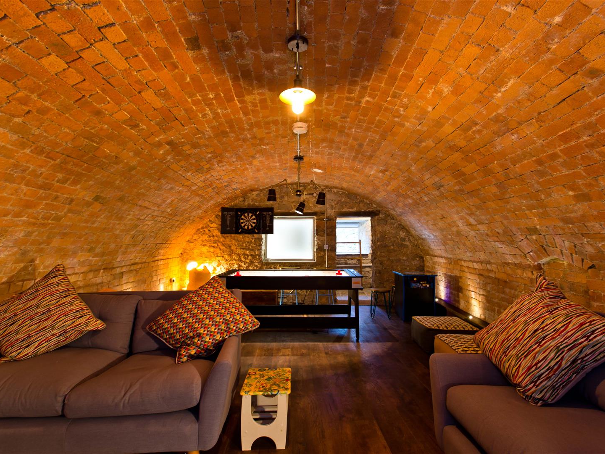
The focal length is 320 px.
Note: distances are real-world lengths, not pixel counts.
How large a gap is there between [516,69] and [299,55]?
5.48ft

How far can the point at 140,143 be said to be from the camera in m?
3.69

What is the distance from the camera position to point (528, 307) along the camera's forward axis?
7.32 ft

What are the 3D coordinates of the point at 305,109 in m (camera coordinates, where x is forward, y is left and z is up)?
(3.72, -0.04, 1.37)

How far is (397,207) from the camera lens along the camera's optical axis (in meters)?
7.16

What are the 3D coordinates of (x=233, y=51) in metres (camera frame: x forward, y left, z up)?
(2.62, 0.55, 1.42)

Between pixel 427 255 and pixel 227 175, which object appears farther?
pixel 427 255

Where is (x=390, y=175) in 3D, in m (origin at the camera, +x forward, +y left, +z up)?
(5.49, -1.54, 0.90)

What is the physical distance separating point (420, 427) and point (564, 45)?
2.96 meters

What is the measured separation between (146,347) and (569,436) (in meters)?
3.13

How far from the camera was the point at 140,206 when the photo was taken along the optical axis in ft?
17.1

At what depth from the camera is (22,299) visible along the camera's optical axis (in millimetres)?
3006

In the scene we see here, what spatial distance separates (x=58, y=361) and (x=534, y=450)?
323 centimetres

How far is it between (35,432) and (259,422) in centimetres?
147

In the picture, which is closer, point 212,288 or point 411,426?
point 411,426

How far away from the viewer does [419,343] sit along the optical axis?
4.61 meters

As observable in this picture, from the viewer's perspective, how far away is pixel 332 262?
27.6 feet

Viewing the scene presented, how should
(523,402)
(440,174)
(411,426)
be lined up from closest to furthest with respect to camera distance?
(523,402)
(411,426)
(440,174)

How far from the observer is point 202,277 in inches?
333

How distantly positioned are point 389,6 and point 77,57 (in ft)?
7.16

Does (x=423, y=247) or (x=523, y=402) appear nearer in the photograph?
(x=523, y=402)

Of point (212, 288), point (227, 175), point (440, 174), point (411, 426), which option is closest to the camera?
point (411, 426)

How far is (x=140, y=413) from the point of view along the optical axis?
2.19 meters
